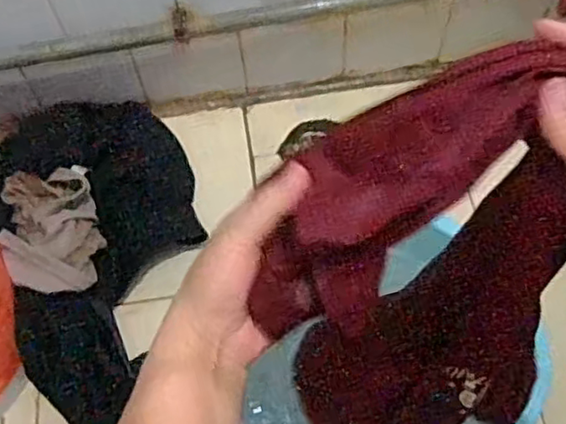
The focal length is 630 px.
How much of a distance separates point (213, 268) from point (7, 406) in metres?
0.549

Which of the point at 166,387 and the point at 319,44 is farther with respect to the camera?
the point at 319,44

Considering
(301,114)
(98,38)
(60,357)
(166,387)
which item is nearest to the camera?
(166,387)

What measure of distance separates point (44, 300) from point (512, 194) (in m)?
0.549

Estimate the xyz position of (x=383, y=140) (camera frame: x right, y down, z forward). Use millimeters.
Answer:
(54, -39, 342)

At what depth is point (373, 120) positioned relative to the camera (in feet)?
1.119

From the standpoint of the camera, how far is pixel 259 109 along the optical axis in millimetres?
960

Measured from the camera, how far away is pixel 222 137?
955 mm

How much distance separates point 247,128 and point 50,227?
0.340 metres

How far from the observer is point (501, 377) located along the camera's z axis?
501 millimetres

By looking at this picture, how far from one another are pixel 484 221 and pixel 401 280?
0.261 feet

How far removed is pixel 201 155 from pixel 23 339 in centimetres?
35.4

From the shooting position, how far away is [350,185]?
13.75 inches

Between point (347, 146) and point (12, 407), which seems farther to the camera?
point (12, 407)

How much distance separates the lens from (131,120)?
0.903 meters

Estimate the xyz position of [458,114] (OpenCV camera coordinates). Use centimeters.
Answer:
(9.1, -5.0, 32.6)

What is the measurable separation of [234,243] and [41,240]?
459mm

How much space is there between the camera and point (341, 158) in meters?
0.348

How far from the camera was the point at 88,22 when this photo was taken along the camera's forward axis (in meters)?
0.807

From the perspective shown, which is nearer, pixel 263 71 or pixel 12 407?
pixel 12 407

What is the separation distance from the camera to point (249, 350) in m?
0.359

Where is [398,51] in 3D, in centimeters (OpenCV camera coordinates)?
(17.0, -23.7, 93.0)

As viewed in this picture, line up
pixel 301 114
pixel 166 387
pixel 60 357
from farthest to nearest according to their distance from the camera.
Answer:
pixel 301 114, pixel 60 357, pixel 166 387
